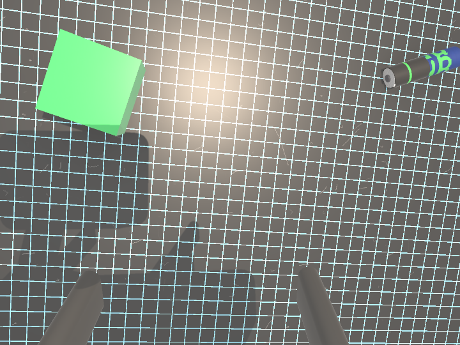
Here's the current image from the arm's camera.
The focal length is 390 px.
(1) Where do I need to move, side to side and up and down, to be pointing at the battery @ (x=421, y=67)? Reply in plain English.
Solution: Needs 135 millimetres right and 47 millimetres up to point at the battery @ (x=421, y=67).
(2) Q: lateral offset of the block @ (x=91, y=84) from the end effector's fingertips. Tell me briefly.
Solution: For the block @ (x=91, y=84): 59 millimetres left.
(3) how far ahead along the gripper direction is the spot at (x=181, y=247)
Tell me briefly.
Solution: The spot at (x=181, y=247): 141 millimetres.
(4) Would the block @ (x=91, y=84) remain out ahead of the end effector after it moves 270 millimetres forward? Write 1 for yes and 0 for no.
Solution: 0
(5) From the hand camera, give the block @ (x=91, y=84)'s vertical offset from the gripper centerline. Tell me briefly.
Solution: Target offset 41 millimetres up.
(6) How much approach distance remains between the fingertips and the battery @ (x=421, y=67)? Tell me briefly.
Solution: Estimated 169 millimetres.
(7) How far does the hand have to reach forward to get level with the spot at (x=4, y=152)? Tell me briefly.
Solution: 138 millimetres along the approach axis.
